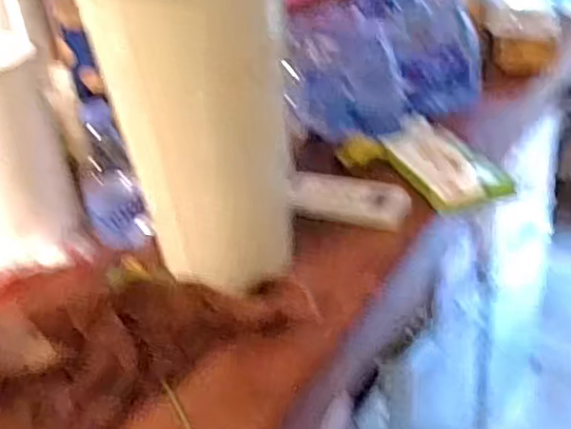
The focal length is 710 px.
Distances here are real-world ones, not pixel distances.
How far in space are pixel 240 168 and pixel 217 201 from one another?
37 millimetres

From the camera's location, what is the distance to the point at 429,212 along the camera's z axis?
821 mm

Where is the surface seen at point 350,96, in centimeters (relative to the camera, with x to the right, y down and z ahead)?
(8.5, -15.6, 94.1)

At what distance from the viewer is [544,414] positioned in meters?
1.531

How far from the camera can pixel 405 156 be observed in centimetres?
86.4

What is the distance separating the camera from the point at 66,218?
801mm

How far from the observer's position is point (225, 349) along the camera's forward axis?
0.621m

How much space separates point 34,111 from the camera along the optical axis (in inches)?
28.90

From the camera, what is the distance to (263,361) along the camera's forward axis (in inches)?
24.00

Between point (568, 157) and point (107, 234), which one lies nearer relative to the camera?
point (107, 234)

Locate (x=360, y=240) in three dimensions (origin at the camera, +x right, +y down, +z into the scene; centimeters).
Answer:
(7.8, 2.7, 76.6)

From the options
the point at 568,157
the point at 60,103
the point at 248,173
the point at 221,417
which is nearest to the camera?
the point at 221,417

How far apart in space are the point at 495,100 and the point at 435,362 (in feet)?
1.399

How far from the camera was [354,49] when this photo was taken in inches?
36.00

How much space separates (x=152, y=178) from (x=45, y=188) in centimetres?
18.0

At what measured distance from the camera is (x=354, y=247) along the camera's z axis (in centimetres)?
75.9

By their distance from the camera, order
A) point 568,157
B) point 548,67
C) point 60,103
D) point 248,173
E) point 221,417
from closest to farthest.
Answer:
1. point 221,417
2. point 248,173
3. point 60,103
4. point 548,67
5. point 568,157

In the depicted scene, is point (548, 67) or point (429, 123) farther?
point (548, 67)

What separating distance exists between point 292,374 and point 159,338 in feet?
0.387

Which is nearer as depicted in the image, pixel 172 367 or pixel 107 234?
pixel 172 367

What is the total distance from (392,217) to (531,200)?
0.724 metres

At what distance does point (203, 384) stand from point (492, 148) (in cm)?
74.1

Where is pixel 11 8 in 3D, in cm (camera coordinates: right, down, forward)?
(-39.8, -29.7, 98.9)
